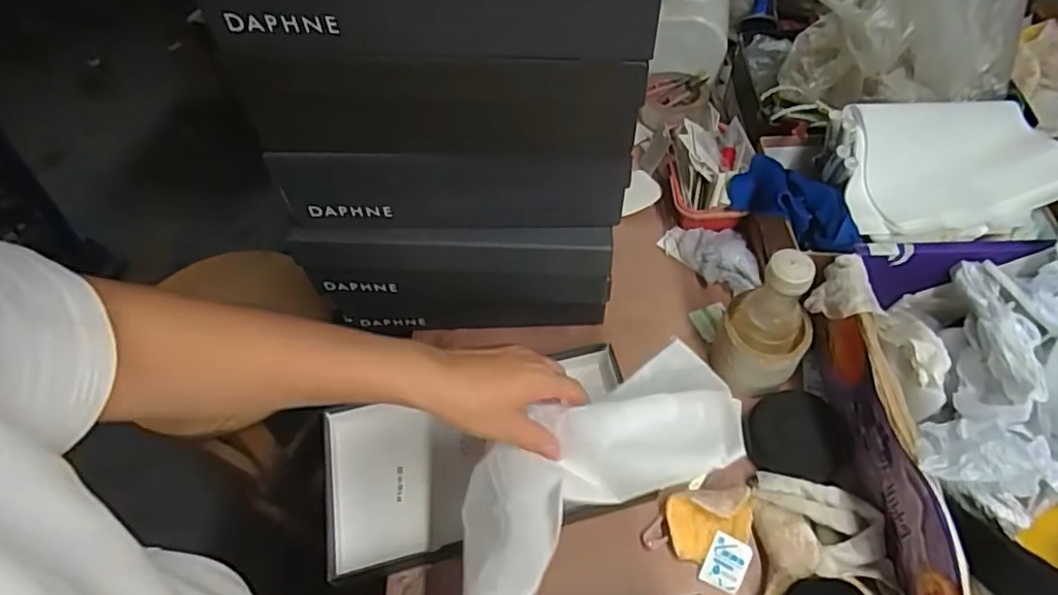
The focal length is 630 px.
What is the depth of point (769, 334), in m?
0.59
